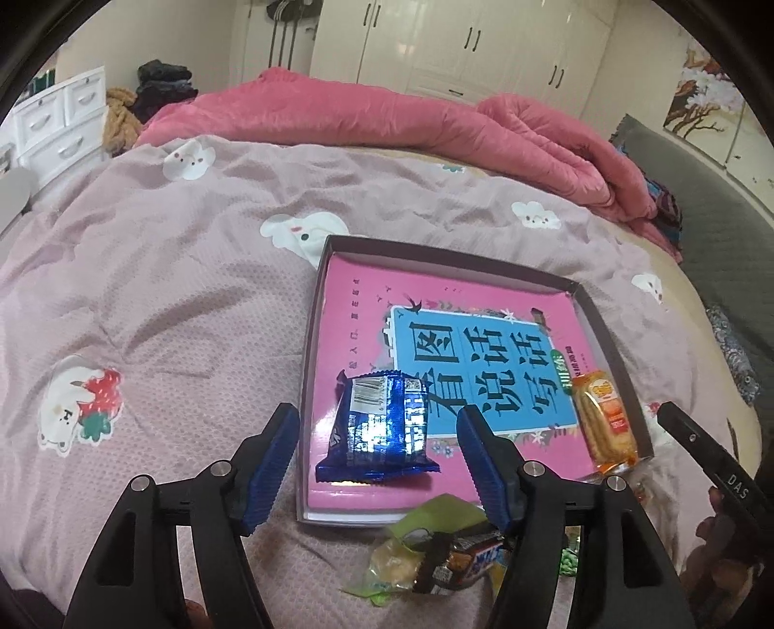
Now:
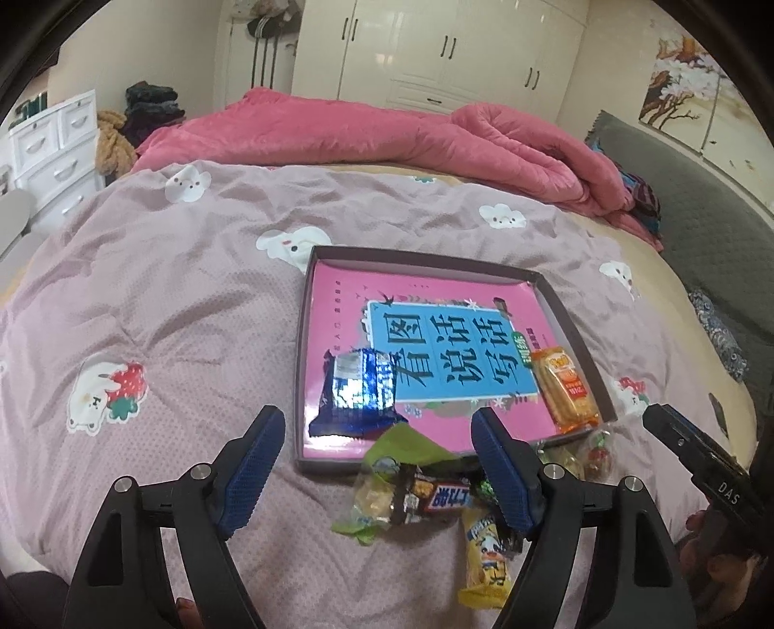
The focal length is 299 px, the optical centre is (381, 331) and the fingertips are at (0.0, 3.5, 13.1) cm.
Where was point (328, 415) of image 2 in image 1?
[340, 457]
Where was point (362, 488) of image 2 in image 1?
[380, 549]
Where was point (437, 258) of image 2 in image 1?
[470, 258]
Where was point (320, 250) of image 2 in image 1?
[336, 241]
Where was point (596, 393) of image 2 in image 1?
[634, 426]
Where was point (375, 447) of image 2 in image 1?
[405, 518]
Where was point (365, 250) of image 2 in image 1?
[389, 244]
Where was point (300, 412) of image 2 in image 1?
[305, 448]
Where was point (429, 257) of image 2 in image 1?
[461, 256]
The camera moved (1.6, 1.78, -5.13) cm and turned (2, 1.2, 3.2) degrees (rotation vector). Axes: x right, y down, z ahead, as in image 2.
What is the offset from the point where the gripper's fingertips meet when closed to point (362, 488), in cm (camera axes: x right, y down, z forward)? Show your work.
Same point in image 1: (380, 549)
Lens distortion: too large to triangulate
Estimated depth ≈ 17.1 cm
Right of the camera ≈ -1.2 cm
Down from the camera ≈ 10.0 cm
From the fingertips = (right, down, depth) - fingertips = (-1.2, 10.0, 17.1) - (0.0, 3.5, 13.1) = (-1.2, 6.5, 4.0) cm
If I closed now, would that point be between the fingertips? no
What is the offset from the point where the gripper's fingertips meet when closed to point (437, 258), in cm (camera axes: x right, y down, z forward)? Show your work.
Same point in image 1: (470, 258)
Lens distortion: too large to triangulate
Estimated depth ≈ 33.9 cm
Right of the camera ≈ 6.6 cm
Down from the camera ≈ -8.6 cm
From the fingertips = (right, down, depth) - fingertips = (6.6, -8.6, 33.9) - (0.0, 3.5, 13.1) = (6.6, -12.1, 20.8) cm
If I closed now, would that point be between the fingertips? no
